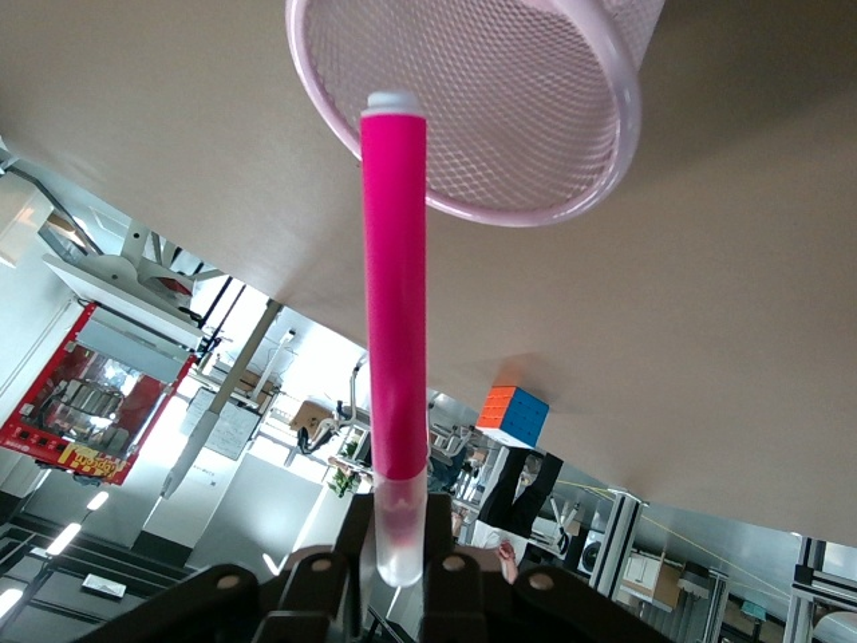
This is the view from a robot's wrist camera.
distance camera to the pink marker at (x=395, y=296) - 11.2 centimetres
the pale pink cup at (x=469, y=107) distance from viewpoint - 17.1 centimetres
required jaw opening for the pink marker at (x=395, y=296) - 1.3 centimetres
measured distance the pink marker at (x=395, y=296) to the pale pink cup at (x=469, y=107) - 9.1 centimetres
